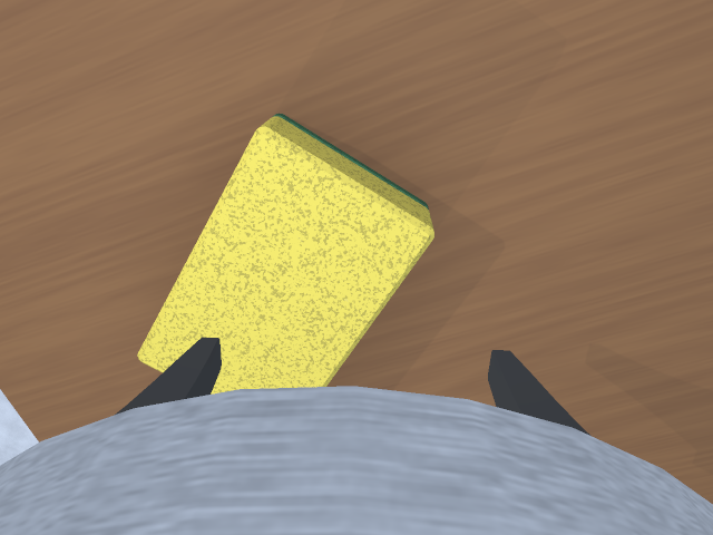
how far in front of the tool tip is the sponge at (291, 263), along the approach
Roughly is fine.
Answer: Approximately 8cm
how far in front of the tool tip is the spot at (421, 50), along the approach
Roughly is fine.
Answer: Approximately 11cm
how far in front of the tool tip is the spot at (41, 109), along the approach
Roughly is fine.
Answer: Approximately 11cm
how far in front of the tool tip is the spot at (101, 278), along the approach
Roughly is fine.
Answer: Approximately 11cm
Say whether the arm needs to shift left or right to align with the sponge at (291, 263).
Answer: Left
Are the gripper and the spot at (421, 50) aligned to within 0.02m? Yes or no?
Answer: No
